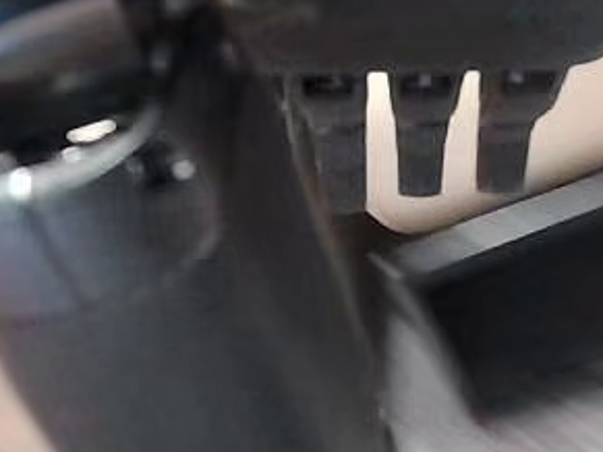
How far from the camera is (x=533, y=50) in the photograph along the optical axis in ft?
0.226

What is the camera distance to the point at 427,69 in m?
0.071

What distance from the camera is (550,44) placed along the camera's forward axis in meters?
0.068

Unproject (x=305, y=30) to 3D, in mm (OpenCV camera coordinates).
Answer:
(0, -20, 64)

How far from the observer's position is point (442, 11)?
61 mm

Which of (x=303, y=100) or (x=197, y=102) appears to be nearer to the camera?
(x=197, y=102)

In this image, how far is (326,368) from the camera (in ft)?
0.236

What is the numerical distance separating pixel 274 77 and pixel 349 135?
0.233 ft

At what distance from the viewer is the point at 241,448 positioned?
66 millimetres

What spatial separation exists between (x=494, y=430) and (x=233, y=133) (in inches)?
20.58

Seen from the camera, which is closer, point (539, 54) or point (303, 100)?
point (539, 54)

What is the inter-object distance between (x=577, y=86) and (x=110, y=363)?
374mm

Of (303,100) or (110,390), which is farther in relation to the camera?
(303,100)

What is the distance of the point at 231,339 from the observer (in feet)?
0.197

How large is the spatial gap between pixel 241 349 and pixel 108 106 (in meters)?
0.025

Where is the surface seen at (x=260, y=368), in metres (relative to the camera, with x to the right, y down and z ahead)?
(-0.004, 0.014, 0.063)

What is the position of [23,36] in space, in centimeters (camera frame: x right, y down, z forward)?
(-2.2, -1.5, 5.3)

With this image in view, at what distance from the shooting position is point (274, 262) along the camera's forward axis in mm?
64

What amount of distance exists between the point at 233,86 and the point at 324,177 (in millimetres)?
96

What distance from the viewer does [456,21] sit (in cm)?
6.3

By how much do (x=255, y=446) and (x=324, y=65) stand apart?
4.2 cm
